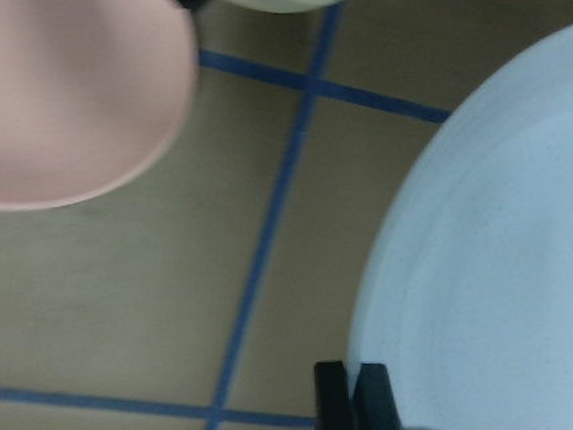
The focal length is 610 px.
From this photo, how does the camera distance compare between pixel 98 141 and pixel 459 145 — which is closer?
pixel 459 145

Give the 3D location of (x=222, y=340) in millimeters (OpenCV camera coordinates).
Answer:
(-44, 85, 425)

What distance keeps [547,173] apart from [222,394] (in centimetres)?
30.5

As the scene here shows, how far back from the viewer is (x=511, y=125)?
18.6cm

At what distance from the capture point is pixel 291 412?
454mm

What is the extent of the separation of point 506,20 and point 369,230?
0.549 feet

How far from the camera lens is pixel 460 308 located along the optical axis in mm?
201

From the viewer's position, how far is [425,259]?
0.635 feet

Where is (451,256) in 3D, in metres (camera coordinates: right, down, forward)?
(0.053, 0.013, 0.197)

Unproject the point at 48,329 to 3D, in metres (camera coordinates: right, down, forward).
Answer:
(-0.150, 0.072, 0.397)

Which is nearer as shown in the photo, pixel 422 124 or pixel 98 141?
pixel 98 141

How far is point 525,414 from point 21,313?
30.3 cm

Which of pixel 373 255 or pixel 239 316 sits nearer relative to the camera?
pixel 373 255

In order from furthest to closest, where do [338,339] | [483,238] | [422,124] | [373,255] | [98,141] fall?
[338,339] > [422,124] > [98,141] > [483,238] > [373,255]

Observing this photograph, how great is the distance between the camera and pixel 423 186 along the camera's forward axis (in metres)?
0.179

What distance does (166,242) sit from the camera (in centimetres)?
39.7

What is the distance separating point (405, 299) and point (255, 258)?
0.228 m

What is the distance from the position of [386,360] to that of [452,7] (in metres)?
0.280

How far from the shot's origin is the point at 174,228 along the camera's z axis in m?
0.395

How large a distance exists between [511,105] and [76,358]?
329 mm

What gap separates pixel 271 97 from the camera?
1.256ft

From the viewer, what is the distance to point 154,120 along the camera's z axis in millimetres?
312

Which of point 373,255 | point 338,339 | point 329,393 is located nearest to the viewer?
point 329,393
